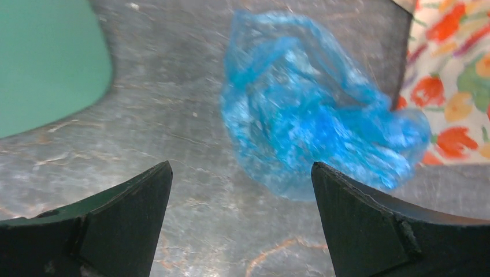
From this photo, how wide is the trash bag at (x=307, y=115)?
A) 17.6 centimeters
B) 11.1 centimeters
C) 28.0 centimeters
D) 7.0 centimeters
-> A)
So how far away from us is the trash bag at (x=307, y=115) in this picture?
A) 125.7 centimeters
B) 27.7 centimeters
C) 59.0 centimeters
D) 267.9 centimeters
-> B)
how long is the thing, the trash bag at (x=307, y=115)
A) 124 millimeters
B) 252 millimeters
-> B)
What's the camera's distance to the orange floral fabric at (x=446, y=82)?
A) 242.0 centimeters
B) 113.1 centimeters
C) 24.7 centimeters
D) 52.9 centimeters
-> C)
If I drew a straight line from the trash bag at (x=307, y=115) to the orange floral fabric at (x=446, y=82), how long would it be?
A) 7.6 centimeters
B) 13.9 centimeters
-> B)
